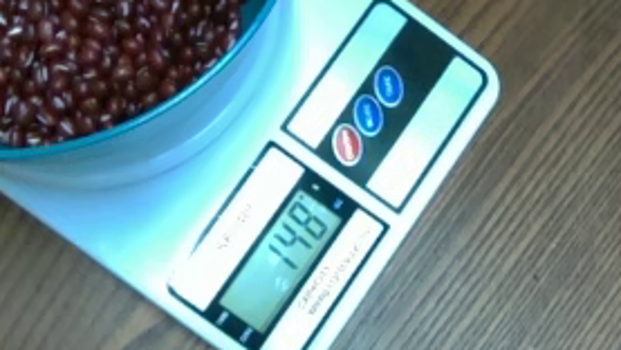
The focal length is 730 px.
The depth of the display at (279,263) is 26.9 centimetres.
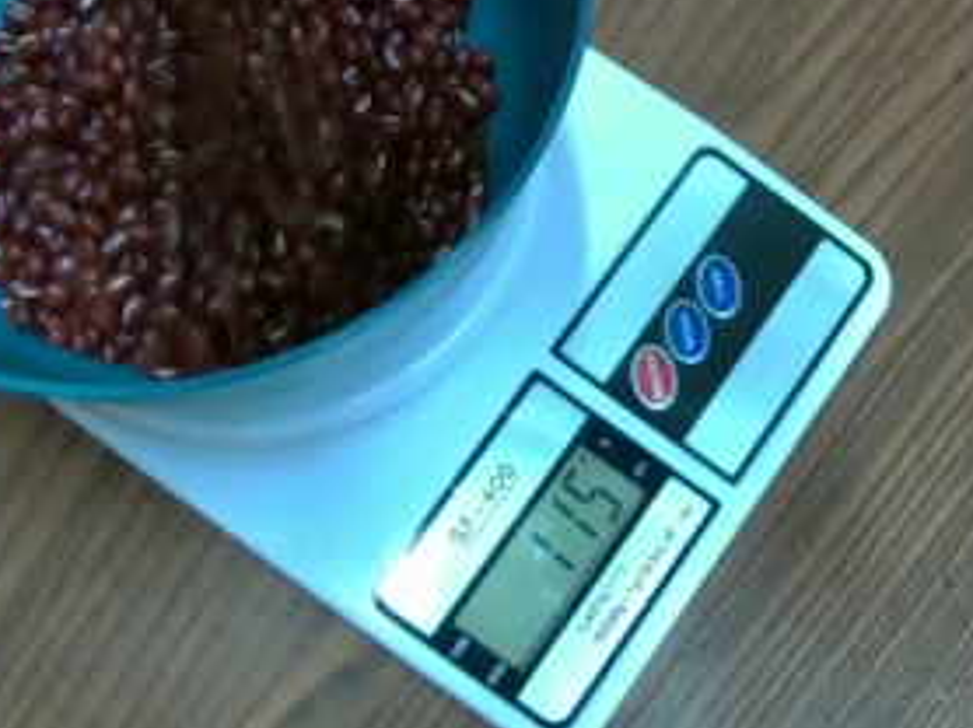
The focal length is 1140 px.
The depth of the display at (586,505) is 27.2 centimetres.
